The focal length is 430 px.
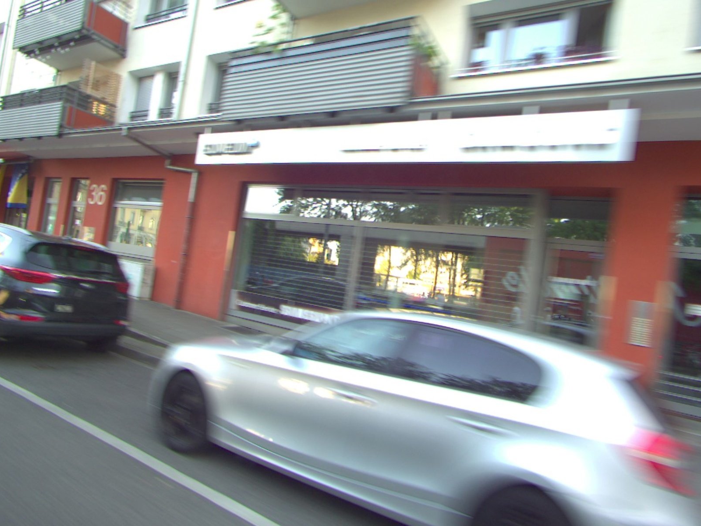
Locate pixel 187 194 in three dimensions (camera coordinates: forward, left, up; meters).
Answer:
(10.88, 4.06, 1.64)

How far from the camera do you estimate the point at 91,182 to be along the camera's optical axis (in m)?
13.1

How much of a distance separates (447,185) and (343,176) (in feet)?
6.96

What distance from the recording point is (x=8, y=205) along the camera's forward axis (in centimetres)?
1508

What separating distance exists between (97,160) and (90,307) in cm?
907

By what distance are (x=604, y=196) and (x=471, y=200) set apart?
93.2 inches

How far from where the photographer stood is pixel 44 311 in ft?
17.7

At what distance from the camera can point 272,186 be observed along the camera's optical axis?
31.5 feet

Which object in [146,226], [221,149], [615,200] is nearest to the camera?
[615,200]

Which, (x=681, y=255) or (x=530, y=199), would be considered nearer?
(x=681, y=255)

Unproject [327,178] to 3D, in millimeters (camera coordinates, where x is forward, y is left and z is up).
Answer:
(8662, 454, 1610)

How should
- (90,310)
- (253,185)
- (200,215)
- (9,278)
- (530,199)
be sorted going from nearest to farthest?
(9,278) → (90,310) → (530,199) → (253,185) → (200,215)

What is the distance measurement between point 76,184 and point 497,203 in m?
12.9

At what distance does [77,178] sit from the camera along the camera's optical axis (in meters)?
13.6

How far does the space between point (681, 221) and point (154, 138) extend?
34.3 ft

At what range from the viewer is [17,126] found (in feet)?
41.8

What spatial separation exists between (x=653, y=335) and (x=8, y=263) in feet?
27.4

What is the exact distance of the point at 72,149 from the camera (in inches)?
494

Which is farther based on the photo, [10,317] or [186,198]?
[186,198]

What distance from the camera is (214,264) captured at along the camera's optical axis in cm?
1009

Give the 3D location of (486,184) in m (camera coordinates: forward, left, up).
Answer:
(7.09, -2.23, 1.24)

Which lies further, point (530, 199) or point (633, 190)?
point (530, 199)

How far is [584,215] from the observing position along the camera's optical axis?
27.1 ft
